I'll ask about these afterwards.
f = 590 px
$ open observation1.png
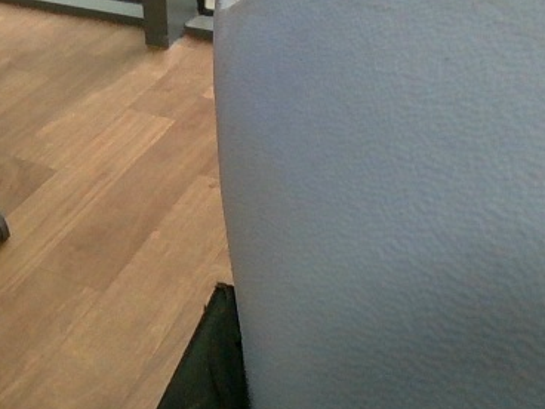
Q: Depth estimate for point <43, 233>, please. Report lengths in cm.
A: That's 82.8 centimetres.
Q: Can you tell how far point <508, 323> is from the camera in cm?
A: About 6.6 centimetres.
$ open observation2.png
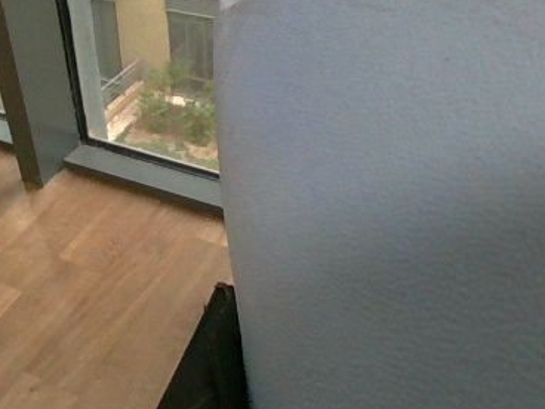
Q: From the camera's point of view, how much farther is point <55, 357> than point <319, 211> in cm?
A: About 81.6 centimetres further away.
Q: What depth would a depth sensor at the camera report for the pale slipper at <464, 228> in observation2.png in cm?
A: About 6.6 centimetres.
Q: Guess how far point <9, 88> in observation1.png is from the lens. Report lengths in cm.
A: Estimated at 115.3 centimetres.
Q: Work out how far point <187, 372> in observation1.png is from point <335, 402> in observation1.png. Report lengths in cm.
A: It comes to 1.7 centimetres.
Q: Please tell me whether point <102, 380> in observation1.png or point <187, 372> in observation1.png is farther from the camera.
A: Point <102, 380> in observation1.png.
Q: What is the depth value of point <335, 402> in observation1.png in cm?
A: Roughly 7.0 centimetres from the viewpoint.
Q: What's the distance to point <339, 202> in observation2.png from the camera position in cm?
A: About 6.9 centimetres.
